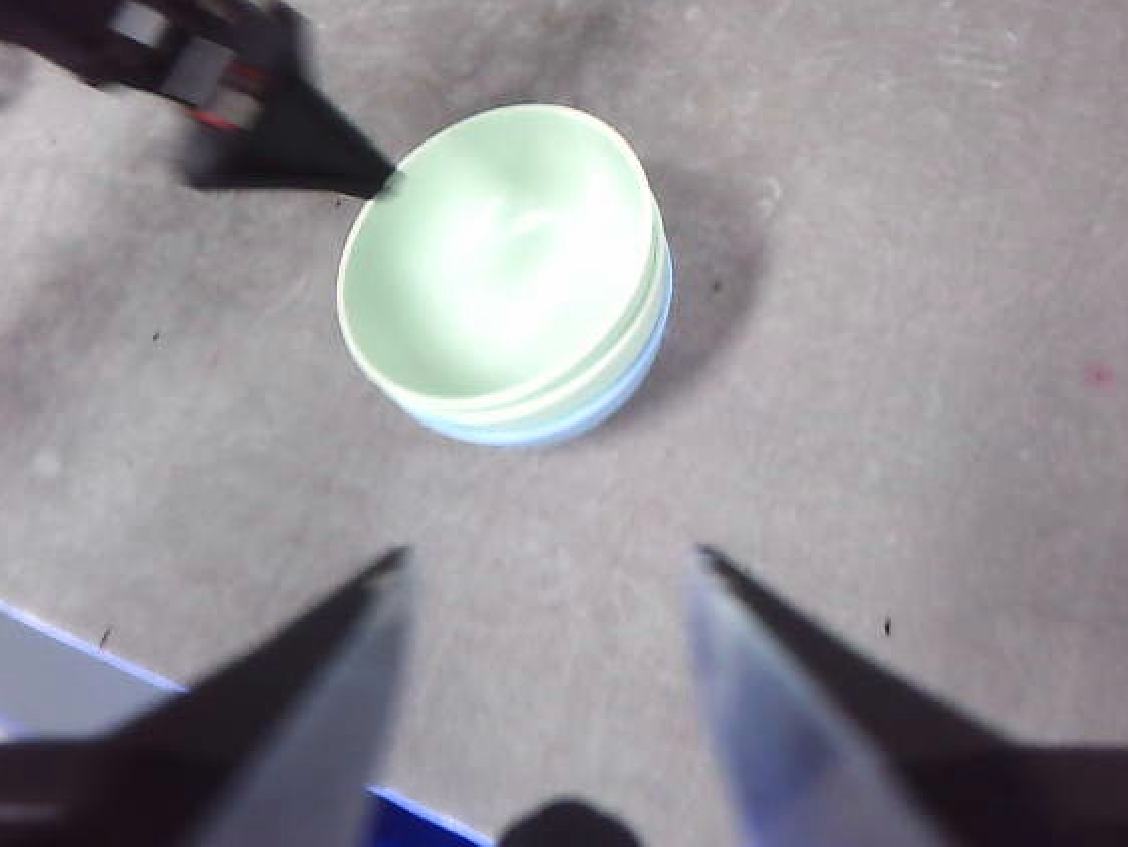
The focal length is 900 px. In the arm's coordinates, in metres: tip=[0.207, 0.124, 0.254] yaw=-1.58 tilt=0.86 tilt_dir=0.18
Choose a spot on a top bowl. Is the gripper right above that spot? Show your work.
Top bowl: pixel (490, 275)
Going straight down, the gripper lands at: (685, 748)
Error right in the image ≈ -0.075 m
Error up in the image ≈ 0.204 m
Image right, in the arm's axes = (cos(yaw), sin(yaw)) = (cos(-1.58), sin(-1.58)) = (-0.009, -1.000)
Image up, in the arm's axes = (-sin(yaw), cos(yaw)) = (1.000, -0.009)
Move = error right · image right + error up · image up = -0.075 · (-0.009, -1.000) + 0.204 · (1.000, -0.009) = (0.205, 0.073) m
Goal = tip + move = (0.207, 0.124) + (0.205, 0.073) = (0.412, 0.197) m
Length of the move = √(0.205² + 0.073²) = 0.218 m
Lined up (within 0.02 m)? 0.218 ≥ 0.02, so no
